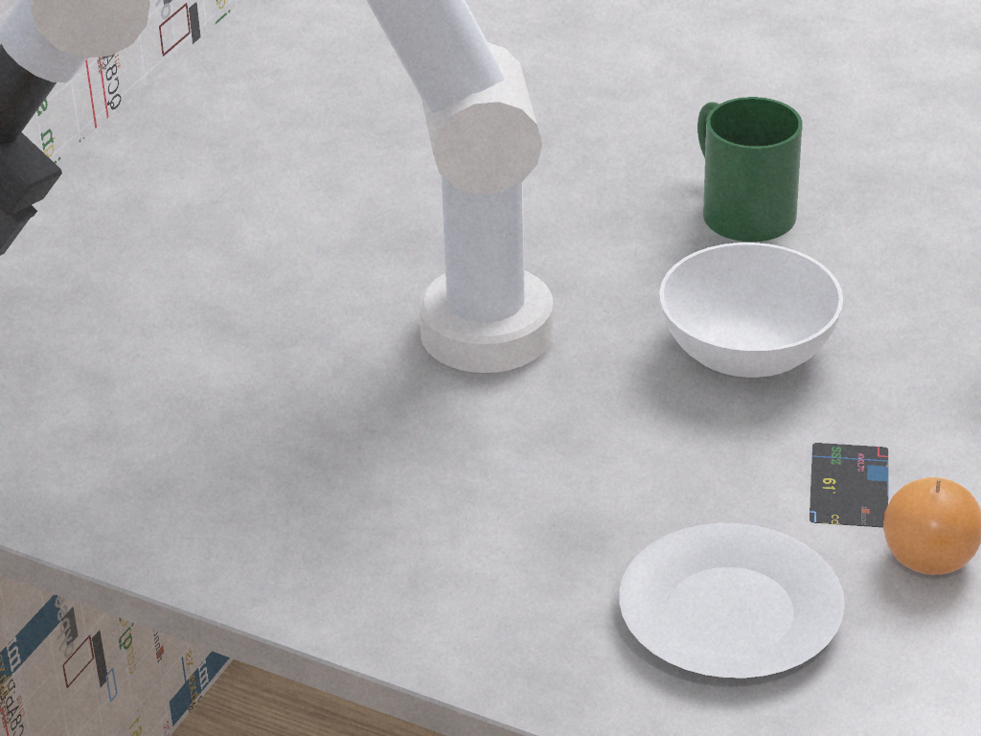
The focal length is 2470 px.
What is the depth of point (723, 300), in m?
1.89
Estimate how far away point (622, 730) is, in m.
1.56
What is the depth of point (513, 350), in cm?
183.5
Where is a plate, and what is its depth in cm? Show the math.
Pixel: (731, 600)
Opposite edges: (619, 600), (843, 600)
Size in pixels = 843 - 619 = 224 px
Physical size ≈ 14.7 cm
Distance from the camera = focal length × physical size / size in pixels = 2470 × 14.7 / 224 = 162.1 cm
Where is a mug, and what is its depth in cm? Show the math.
Pixel: (750, 167)
Opposite edges: (750, 97), (750, 241)
Size in pixels = 241 - 97 = 144 px
Physical size ≈ 11.6 cm
Distance from the camera = focal length × physical size / size in pixels = 2470 × 11.6 / 144 = 199.0 cm
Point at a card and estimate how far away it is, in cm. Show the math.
Pixel: (849, 485)
Opposite edges: (811, 482), (887, 487)
Size in pixels = √((887 - 811)² + (487 - 482)²) = 76 px
Physical size ≈ 5.3 cm
Distance from the camera = focal length × physical size / size in pixels = 2470 × 5.3 / 76 = 172.2 cm
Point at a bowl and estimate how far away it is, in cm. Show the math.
Pixel: (750, 308)
Opposite edges: (662, 310), (840, 310)
Size in pixels = 840 - 662 = 178 px
Physical size ≈ 13.2 cm
Distance from the camera = focal length × physical size / size in pixels = 2470 × 13.2 / 178 = 183.2 cm
